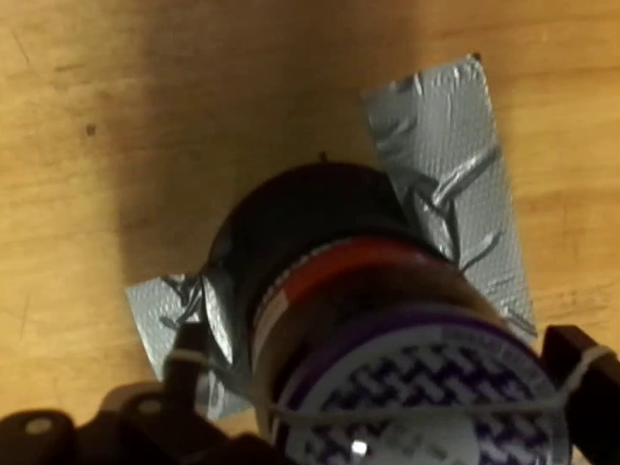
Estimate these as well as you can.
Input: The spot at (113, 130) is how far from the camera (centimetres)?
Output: 24.0 centimetres
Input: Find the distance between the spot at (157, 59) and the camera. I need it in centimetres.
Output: 23.6 centimetres
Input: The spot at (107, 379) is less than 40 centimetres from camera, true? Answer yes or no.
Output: Yes
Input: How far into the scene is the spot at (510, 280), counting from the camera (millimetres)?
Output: 275 millimetres
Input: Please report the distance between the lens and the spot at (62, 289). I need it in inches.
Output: 10.0 inches
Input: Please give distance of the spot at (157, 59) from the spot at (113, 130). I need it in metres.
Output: 0.032 metres
